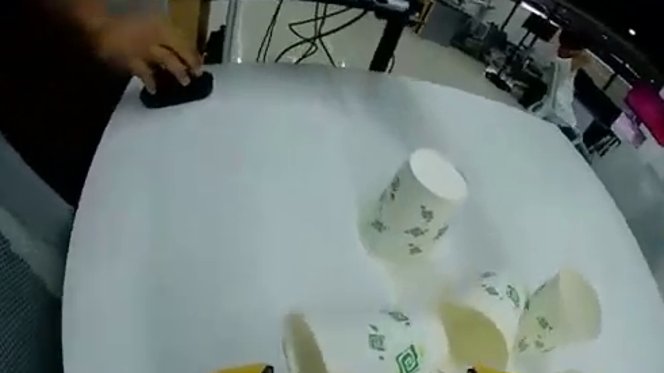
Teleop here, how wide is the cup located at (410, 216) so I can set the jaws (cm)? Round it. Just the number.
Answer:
6
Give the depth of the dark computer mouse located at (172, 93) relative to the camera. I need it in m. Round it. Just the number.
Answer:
0.26
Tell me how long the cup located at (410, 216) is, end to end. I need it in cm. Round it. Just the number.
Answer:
10
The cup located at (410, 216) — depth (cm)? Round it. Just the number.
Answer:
20
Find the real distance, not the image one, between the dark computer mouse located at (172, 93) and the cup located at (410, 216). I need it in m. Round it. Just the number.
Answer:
0.32
